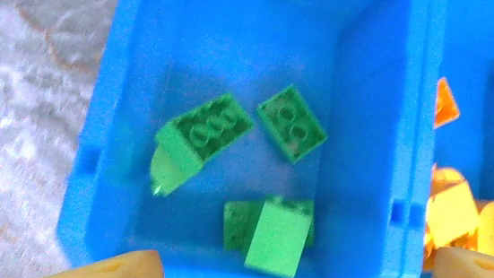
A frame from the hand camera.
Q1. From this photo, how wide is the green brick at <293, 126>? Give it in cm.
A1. Approx. 3.4 cm

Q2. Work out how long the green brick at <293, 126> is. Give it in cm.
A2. Approx. 5.0 cm

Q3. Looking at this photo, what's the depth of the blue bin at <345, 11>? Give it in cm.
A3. Approx. 28.4 cm

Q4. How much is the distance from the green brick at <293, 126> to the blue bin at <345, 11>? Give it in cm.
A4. Approx. 10.6 cm

